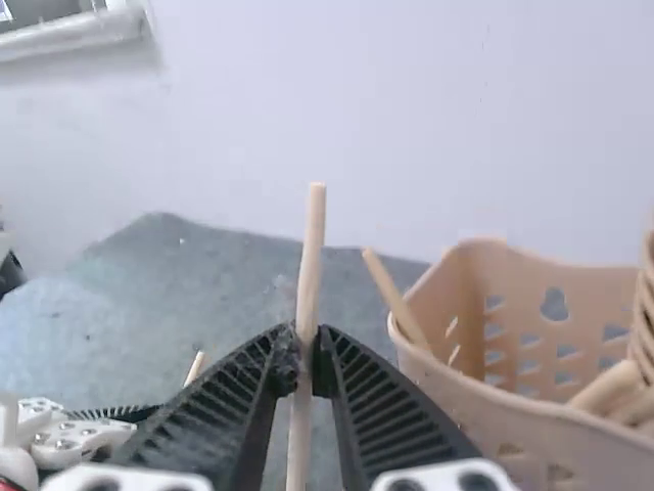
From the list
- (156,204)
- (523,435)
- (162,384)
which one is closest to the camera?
(523,435)

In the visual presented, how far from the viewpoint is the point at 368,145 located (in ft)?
1.460

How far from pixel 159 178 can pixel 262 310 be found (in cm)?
31.4

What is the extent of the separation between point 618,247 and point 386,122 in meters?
0.219

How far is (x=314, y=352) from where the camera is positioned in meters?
0.127

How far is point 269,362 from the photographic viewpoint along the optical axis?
0.359 ft

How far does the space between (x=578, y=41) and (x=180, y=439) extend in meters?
0.351

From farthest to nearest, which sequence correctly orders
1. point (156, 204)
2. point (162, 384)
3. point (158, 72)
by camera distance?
point (156, 204) > point (158, 72) > point (162, 384)

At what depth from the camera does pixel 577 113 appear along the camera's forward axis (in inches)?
13.37

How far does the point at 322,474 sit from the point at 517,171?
0.905 ft

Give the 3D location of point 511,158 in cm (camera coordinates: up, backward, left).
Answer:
(7.0, -38.2, -15.4)

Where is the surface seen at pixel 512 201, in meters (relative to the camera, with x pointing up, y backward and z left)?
(0.036, -0.401, -0.163)

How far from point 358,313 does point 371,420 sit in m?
0.354

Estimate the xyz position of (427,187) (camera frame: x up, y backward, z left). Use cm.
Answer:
(5.2, -43.8, -9.9)

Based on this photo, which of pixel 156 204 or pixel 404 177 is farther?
pixel 156 204

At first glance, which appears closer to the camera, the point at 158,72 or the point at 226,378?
the point at 226,378

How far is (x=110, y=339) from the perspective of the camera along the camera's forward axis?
45.6 cm

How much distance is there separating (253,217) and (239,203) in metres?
0.026

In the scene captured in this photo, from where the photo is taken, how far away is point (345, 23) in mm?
392

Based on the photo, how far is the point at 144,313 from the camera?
485 millimetres

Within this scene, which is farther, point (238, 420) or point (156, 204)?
point (156, 204)

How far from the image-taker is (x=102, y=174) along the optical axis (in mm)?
738

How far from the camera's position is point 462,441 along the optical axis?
0.276 feet
